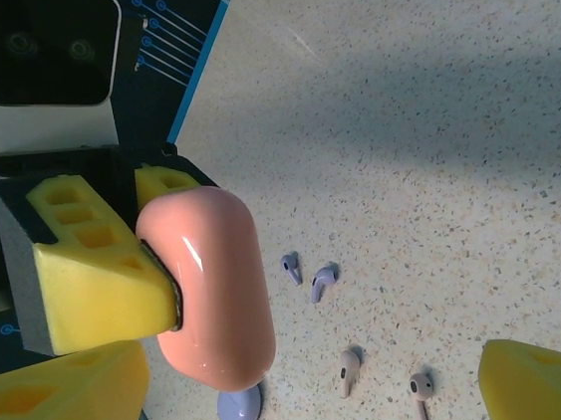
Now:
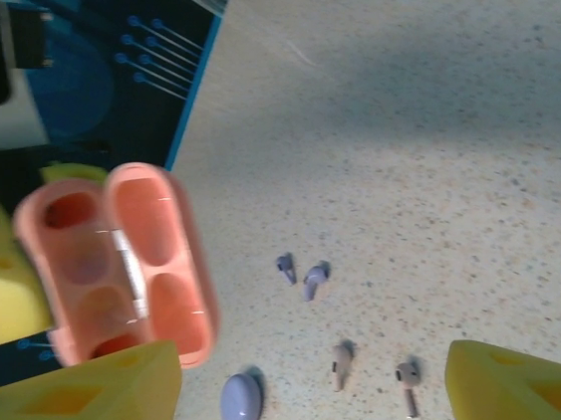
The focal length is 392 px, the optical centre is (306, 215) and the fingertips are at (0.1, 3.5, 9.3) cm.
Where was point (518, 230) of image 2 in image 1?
[546, 244]
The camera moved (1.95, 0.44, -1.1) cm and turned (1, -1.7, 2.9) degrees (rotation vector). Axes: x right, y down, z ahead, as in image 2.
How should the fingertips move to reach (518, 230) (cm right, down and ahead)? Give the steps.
Match in image 1: (546, 244)
Lens distortion: small
Without the rotation = (546, 244) rotated by (-1, 1.7, -2.9) degrees = (564, 239)
Parallax in x = 564 − 518 = 46 px
Pixels from centre = 564 − 306 = 258 px
Depth = (focal length × move right − pixels from centre × move ahead) ÷ parallax = (392 × 1.95 − 258 × (-1.1)) ÷ 46 = (764.4 − (-283.8)) ÷ 46 = 1048.2 ÷ 46 = 22.8 cm
Right of the camera ≈ 12.5 cm
Down from the camera ≈ 0.9 cm
From the fingertips = (right, down, depth) − fingertips = (12.5, 0.9, 22.8) − (0.1, 3.5, 9.3) = (12.4, -2.6, 13.5) cm
Is that point where the fingertips would close? no
